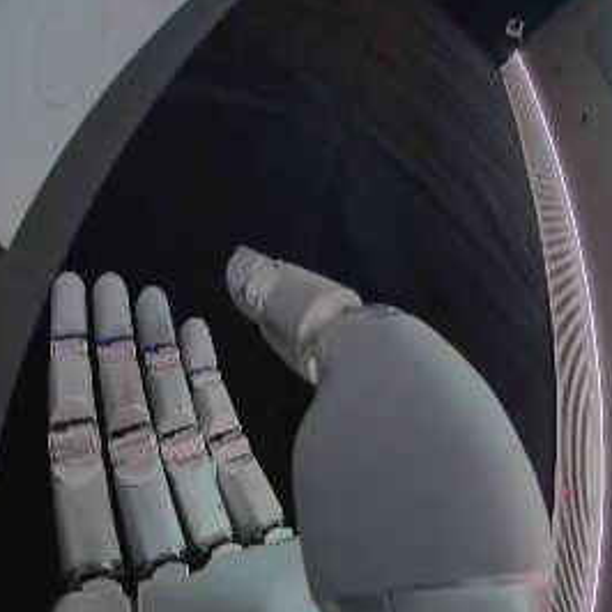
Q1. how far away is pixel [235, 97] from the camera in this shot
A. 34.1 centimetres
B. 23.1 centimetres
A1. A

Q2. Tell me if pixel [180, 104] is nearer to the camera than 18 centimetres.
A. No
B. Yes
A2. A

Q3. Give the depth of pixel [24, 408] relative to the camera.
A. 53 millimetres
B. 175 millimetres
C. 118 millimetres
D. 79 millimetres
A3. B

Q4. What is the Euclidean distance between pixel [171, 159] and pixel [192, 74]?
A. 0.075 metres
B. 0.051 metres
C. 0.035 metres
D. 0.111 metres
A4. D

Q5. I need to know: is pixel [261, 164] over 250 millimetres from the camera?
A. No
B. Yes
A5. B

